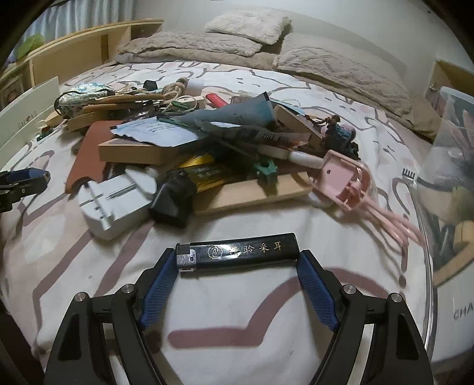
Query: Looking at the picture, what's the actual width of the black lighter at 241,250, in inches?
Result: The black lighter at 241,250: about 0.6 inches.
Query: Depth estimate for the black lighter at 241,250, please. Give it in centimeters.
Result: The depth is 10.7 centimeters.
